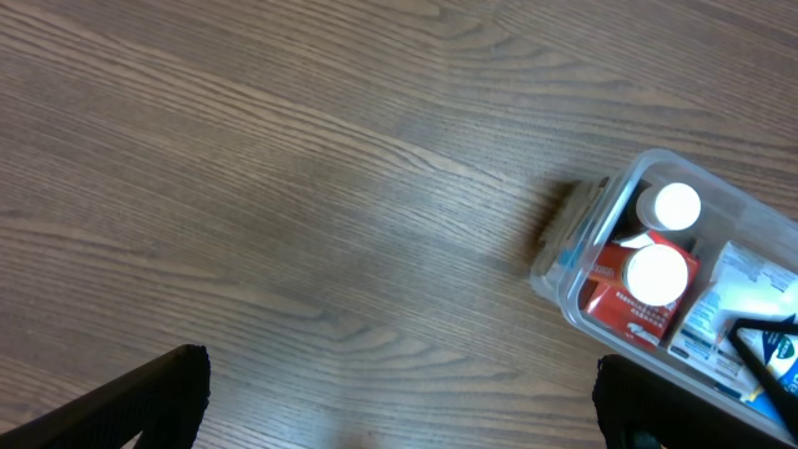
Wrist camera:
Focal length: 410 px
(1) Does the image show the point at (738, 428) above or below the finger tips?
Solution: below
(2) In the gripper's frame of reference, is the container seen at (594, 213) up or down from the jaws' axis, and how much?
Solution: down by 39 mm
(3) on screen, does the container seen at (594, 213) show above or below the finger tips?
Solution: above
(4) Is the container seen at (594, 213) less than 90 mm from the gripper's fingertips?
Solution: nope
